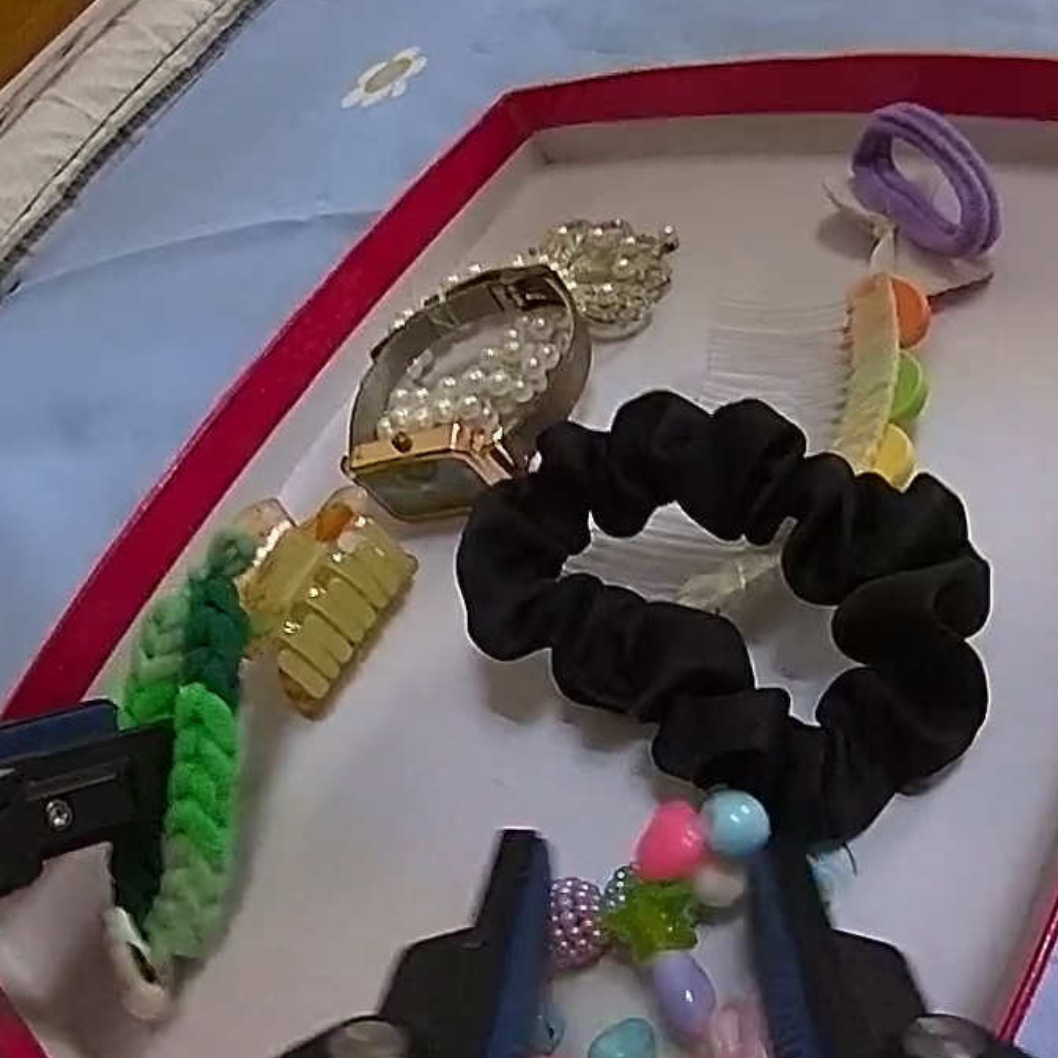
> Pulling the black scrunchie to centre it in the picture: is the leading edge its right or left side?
Left
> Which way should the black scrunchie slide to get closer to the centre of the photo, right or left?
Left
